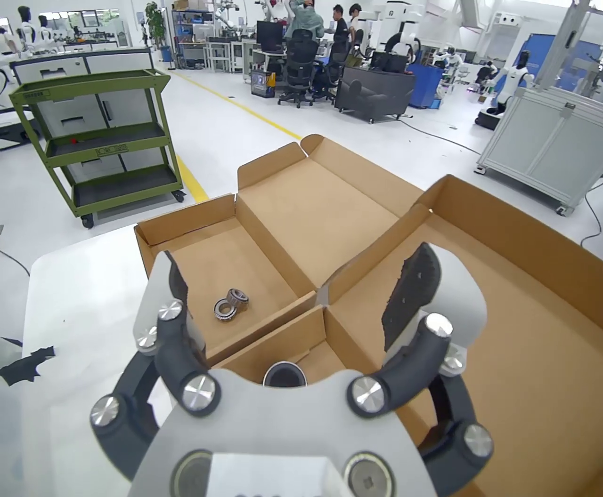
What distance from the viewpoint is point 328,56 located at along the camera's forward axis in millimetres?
3547

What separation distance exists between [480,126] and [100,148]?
5.139 metres

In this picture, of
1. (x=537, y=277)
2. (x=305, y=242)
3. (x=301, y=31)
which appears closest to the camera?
(x=537, y=277)

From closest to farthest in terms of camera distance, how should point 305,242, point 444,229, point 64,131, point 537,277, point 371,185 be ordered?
point 537,277, point 444,229, point 305,242, point 371,185, point 64,131

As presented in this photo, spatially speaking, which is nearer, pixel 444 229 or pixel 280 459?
pixel 280 459

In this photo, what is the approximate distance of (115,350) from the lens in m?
0.326

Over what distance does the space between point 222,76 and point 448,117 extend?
474.3 cm

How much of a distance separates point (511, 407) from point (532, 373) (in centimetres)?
4.0

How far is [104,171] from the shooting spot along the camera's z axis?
1.468 metres

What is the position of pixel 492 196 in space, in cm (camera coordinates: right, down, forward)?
(21.5, -4.4, 23.7)

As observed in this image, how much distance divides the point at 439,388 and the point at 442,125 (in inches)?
179.18

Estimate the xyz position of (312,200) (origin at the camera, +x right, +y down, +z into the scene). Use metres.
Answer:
(0.031, -0.077, 0.474)

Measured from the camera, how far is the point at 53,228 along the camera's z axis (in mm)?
1300

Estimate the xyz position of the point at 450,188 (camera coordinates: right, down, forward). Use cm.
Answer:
(19.1, -6.2, 27.4)

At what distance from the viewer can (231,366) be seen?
270 mm

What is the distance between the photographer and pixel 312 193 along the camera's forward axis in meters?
0.487

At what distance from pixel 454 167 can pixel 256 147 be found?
2187 millimetres

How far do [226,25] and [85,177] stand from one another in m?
5.129

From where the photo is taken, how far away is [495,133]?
210.8cm

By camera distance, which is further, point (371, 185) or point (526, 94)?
point (526, 94)

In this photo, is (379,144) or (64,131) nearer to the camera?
(64,131)

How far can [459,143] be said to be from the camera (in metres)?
2.999

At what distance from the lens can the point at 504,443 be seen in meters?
0.191
